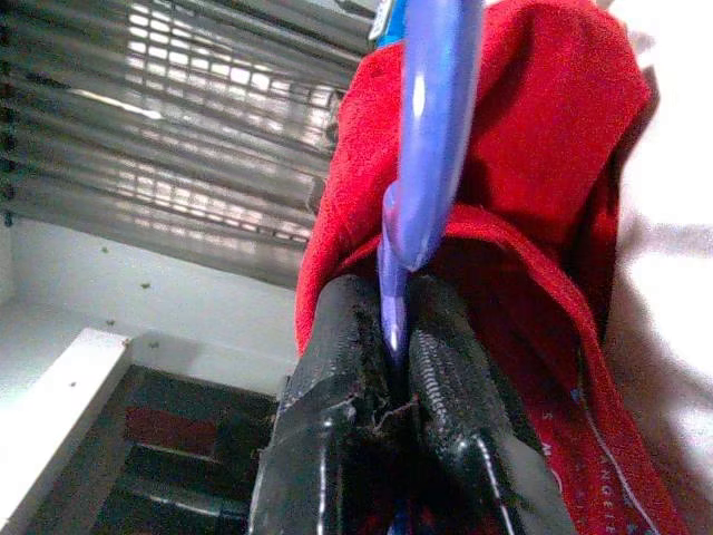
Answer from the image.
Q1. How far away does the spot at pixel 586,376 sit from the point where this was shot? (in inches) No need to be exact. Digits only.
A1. 4

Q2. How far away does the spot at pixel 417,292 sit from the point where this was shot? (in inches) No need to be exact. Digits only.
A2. 3

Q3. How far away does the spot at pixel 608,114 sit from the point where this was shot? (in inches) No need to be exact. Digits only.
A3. 5

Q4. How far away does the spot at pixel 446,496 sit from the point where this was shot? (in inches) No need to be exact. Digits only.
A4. 2

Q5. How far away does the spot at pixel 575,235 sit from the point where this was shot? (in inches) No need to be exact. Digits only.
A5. 5

